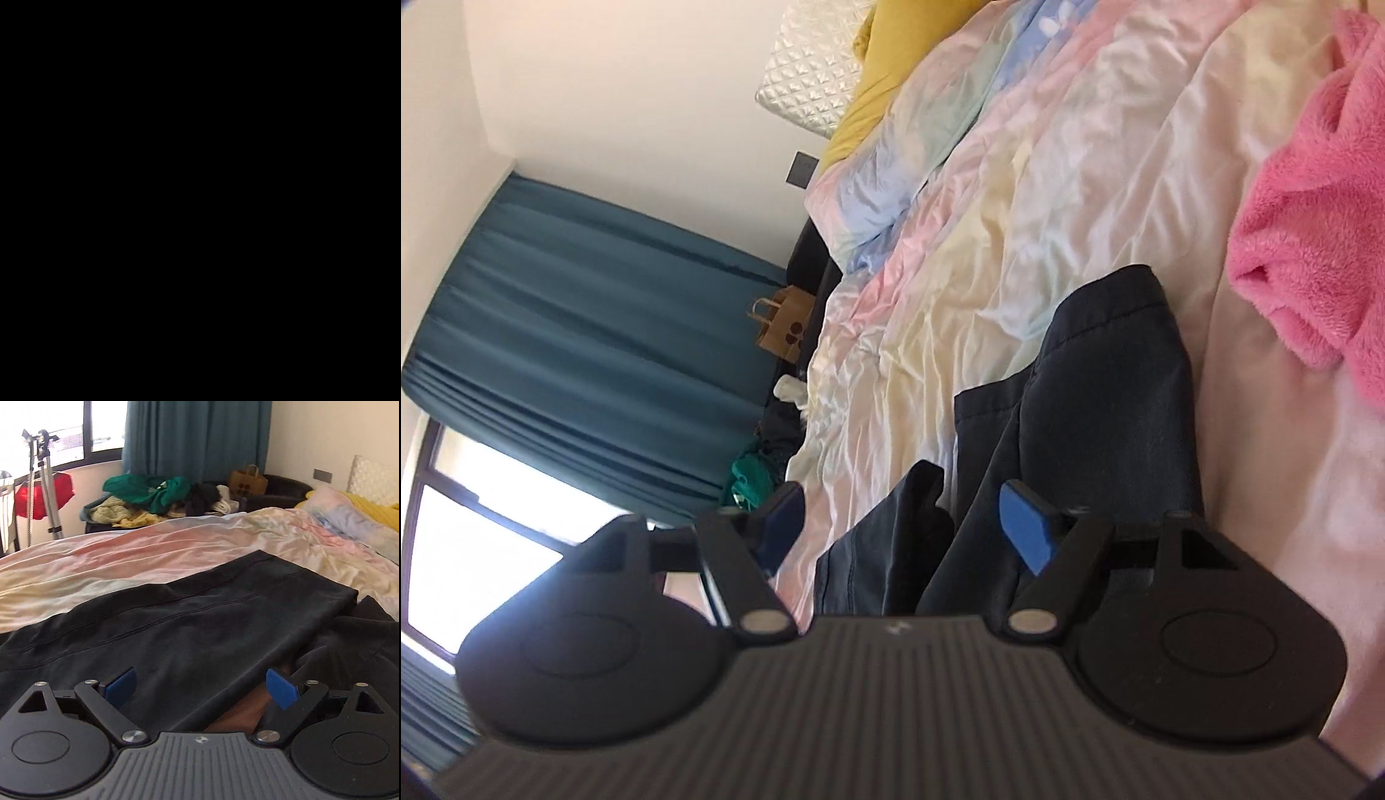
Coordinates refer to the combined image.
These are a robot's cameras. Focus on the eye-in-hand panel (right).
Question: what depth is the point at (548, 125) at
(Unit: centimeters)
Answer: 131.3 cm

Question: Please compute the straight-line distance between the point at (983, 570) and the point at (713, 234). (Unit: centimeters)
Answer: 215.1 cm

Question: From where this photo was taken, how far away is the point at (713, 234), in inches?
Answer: 78.7 in

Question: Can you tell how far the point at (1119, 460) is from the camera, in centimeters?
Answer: 20.1 cm

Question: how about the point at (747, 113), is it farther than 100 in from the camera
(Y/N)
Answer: N

